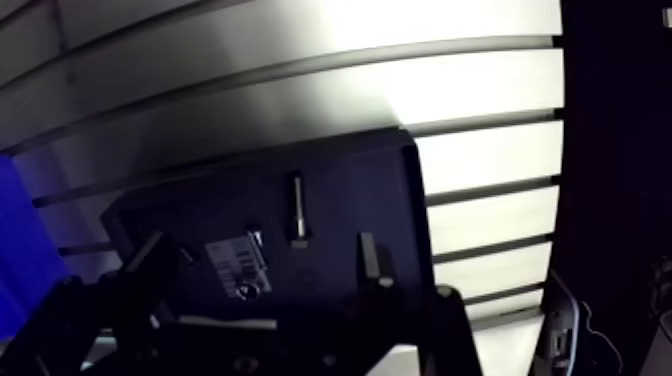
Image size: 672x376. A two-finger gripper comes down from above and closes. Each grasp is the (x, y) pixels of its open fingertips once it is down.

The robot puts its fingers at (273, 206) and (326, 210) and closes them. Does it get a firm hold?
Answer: Yes

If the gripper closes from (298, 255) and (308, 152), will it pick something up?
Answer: No

